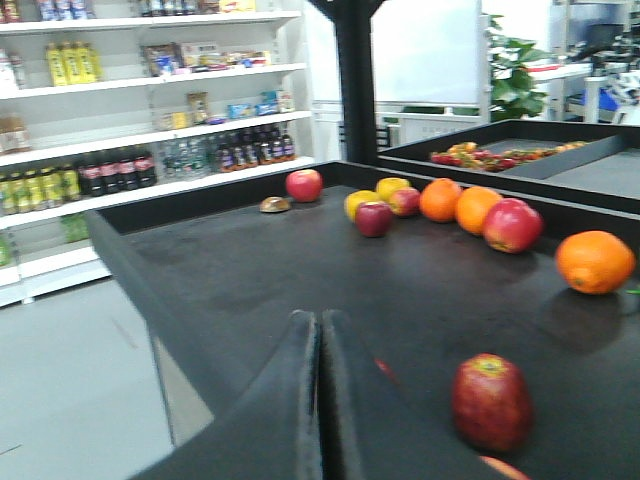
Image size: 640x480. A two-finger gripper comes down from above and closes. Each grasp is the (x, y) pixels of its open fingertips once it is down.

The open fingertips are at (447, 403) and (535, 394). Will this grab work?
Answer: Yes

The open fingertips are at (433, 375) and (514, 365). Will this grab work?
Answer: No

